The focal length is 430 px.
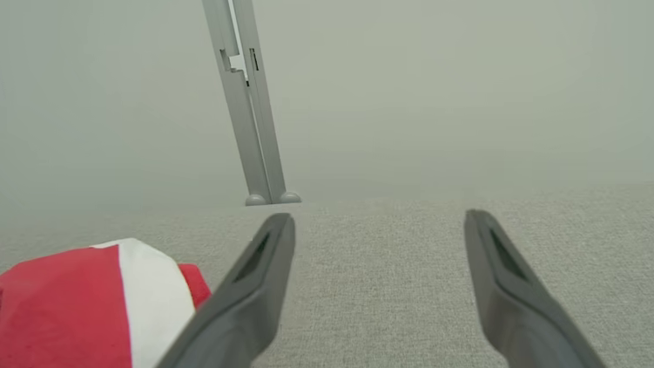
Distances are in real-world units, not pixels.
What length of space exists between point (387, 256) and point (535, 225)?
0.142 meters

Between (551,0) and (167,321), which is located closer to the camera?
(167,321)

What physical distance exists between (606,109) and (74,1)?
0.891 meters

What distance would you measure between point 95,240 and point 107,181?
44.2 cm

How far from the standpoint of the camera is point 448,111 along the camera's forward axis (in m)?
0.715

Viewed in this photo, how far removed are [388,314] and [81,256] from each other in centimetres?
19.4

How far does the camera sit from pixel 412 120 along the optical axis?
0.729 meters

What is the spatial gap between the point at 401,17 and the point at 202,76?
0.345 m

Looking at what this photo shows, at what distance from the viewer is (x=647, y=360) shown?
0.231 metres

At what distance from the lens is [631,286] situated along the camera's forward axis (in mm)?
287

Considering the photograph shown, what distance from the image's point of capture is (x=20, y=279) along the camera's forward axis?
0.761 ft

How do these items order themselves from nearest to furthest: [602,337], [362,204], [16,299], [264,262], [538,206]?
[264,262]
[16,299]
[602,337]
[538,206]
[362,204]

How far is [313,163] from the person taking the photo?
0.787 m

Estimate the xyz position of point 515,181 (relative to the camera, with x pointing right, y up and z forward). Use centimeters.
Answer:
(34.0, 0.4, 75.0)

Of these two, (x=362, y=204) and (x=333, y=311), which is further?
(x=362, y=204)

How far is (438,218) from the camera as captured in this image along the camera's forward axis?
0.412 m

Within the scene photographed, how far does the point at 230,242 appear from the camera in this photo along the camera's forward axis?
41.3 cm

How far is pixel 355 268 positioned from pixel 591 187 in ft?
0.934

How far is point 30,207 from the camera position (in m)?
0.899

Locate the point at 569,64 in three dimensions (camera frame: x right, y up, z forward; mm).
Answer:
(390, 193, 659)

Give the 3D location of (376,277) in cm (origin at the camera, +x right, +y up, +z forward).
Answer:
(3.9, -7.3, 33.2)

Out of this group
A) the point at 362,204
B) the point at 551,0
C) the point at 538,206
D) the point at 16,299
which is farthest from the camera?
the point at 551,0

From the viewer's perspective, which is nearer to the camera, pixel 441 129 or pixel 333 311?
pixel 333 311
